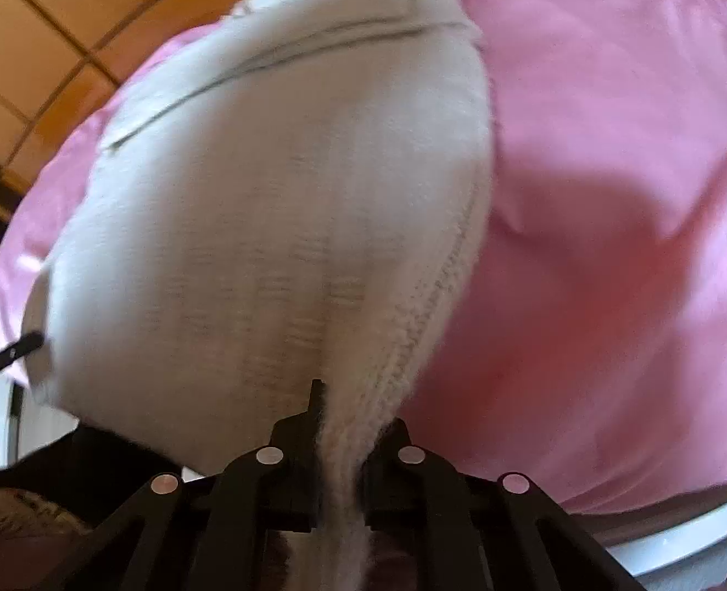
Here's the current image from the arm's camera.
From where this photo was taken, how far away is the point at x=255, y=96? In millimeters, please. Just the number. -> 214
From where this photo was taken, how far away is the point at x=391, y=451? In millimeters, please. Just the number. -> 83
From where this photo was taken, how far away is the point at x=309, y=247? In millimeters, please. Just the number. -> 146
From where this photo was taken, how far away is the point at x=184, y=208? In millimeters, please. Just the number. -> 191
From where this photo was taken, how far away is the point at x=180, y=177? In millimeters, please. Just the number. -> 206
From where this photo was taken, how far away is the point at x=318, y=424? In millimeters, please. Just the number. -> 91
